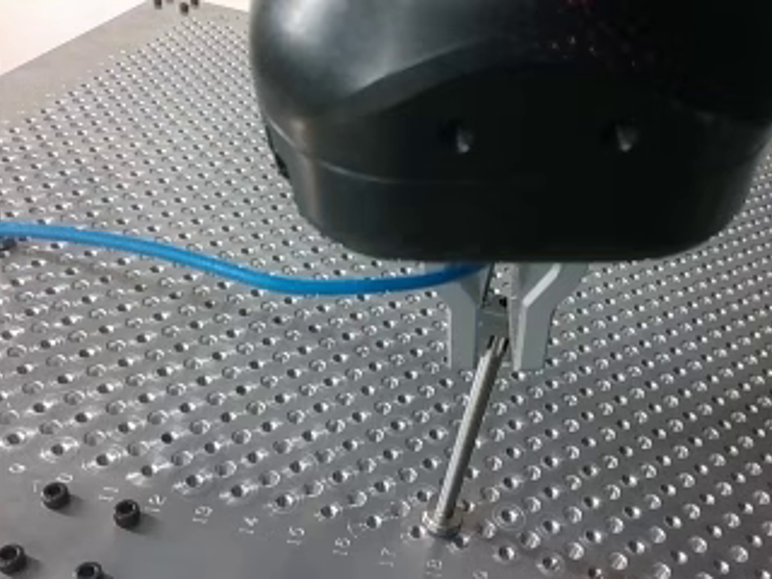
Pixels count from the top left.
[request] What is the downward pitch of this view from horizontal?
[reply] 35 degrees
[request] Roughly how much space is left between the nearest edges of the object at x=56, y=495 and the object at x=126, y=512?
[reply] 0.8 inches
